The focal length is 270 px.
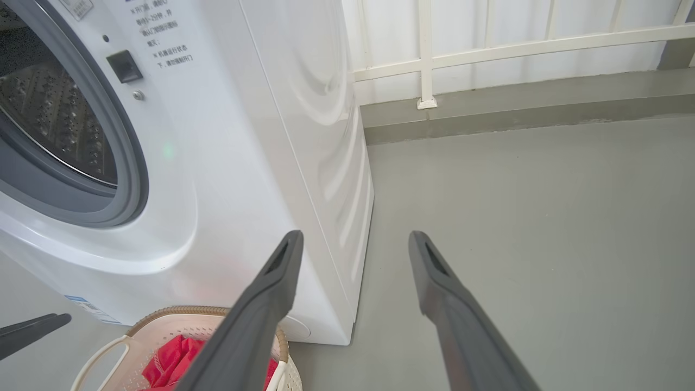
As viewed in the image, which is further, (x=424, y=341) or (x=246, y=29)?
(x=424, y=341)

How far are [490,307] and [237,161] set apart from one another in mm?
475

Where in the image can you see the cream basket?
[163,322]

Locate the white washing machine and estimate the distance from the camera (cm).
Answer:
(245,163), 22.9 cm

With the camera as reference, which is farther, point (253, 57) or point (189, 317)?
point (189, 317)

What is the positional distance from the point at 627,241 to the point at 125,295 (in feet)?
3.127

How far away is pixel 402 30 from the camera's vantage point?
38.22 inches

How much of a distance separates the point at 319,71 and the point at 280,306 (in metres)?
0.364

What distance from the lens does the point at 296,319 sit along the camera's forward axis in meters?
0.408

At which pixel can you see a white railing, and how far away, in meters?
(488, 49), 0.949 meters

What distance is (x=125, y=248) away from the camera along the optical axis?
39.0 centimetres

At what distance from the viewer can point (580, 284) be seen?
18.45 inches

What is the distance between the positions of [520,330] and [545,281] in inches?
4.75

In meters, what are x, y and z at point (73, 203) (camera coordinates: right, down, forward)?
(-0.396, -0.017, 0.372)

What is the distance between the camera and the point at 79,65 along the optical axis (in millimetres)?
212

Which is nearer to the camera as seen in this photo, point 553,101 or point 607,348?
point 607,348

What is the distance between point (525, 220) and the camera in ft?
2.006

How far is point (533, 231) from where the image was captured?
58.1 centimetres

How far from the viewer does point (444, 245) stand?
1.989 feet

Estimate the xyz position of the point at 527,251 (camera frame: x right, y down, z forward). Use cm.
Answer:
(37.0, 7.4, 54.7)
